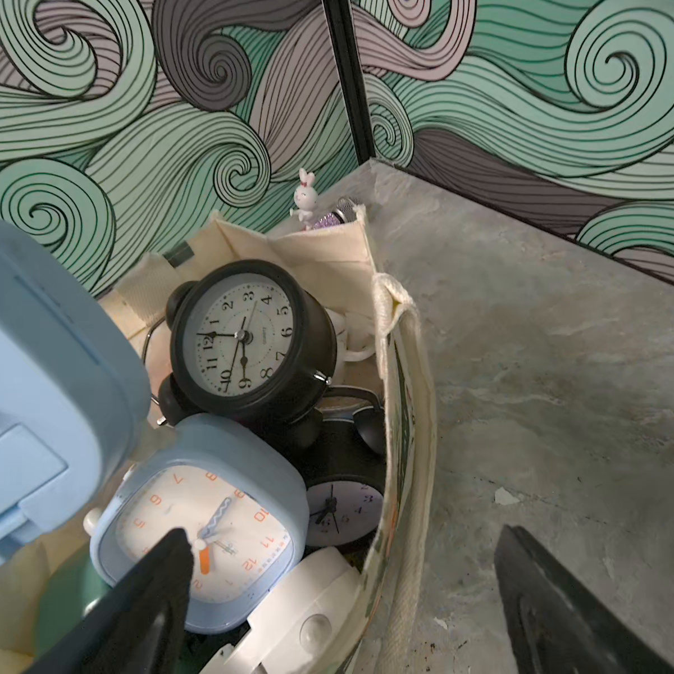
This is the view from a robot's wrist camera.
Is the gripper to the left of the small blue square clock at x=208, y=526 in the image? (yes/no) -> No
Does the robot need to move its hand up or down, as its camera sees things, to point at the white clock at x=301, y=607? -> To line up on the white clock at x=301, y=607, the camera view shows the gripper should go down.
Is it a move to the right to line the TCP up with the white clock at x=301, y=607? (yes/no) -> No
